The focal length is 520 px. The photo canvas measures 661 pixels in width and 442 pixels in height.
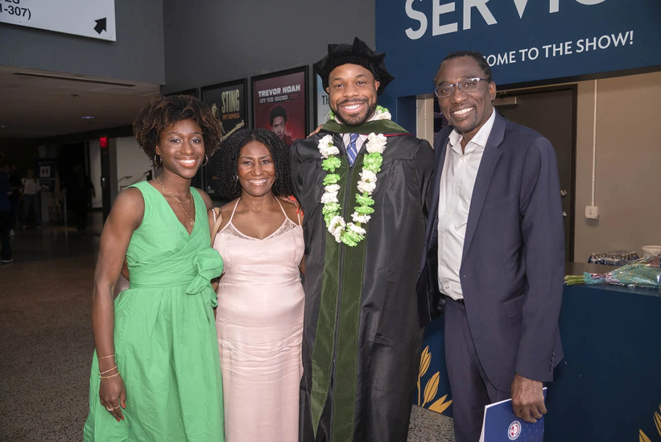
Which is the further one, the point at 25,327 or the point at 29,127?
the point at 29,127

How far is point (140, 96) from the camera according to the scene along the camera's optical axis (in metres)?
6.95

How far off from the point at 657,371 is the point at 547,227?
1.33m

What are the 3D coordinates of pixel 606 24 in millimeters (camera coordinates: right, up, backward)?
(1301, 923, -2469)

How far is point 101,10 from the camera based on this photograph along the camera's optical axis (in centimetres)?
504

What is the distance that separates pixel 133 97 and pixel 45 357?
398cm

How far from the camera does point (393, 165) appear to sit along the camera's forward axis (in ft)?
6.75

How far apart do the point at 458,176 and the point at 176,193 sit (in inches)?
44.8

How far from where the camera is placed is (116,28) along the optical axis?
5254mm

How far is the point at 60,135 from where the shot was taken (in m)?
16.2

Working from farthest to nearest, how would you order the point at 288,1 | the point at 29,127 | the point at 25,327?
the point at 29,127
the point at 25,327
the point at 288,1

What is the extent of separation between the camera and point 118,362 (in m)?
2.00

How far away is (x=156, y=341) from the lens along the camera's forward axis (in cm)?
201

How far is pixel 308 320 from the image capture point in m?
2.09

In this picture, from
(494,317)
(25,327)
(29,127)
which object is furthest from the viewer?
(29,127)

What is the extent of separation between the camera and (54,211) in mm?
17609

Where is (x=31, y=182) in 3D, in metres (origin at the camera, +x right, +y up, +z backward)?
(-8.13, 1.06, -14.26)

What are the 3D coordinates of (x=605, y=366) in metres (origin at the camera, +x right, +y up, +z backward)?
(1.39, -0.74, -2.65)

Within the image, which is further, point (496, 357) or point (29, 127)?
point (29, 127)

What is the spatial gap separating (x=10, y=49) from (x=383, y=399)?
15.2 ft

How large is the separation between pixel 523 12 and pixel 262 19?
241 centimetres

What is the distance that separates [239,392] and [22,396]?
2.38m

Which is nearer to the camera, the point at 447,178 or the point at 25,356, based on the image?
the point at 447,178
